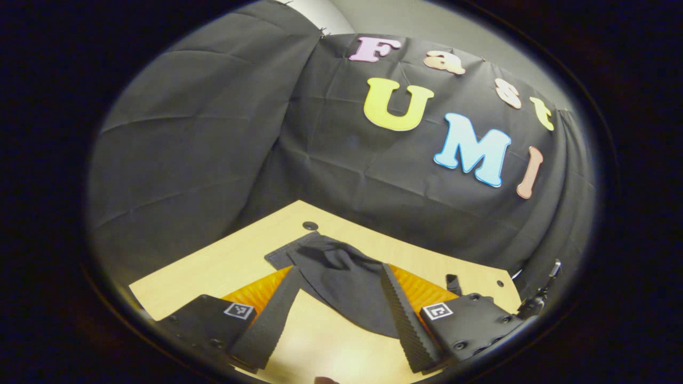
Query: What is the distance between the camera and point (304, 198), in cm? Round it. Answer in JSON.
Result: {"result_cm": 120}
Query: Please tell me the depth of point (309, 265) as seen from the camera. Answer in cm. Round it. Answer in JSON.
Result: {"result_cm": 43}
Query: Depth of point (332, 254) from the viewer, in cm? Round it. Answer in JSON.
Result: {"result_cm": 49}
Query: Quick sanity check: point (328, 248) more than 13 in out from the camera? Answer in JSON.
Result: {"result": true}
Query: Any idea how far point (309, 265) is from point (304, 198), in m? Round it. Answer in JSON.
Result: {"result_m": 0.81}
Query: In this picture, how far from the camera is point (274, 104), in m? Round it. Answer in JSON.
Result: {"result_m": 1.05}
